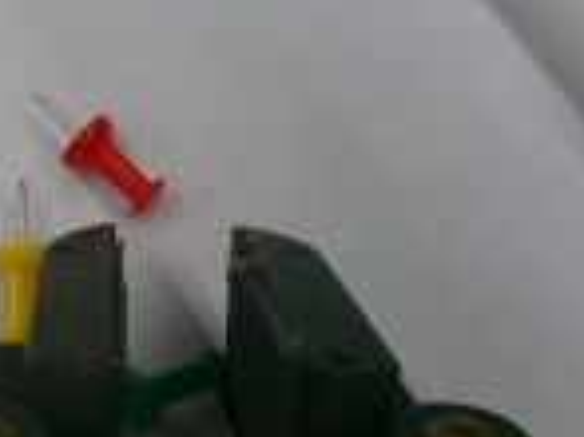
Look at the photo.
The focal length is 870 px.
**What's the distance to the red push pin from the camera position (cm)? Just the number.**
11.9

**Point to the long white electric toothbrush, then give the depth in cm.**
no long white electric toothbrush in this image

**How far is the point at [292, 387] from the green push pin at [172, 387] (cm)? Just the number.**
3.1

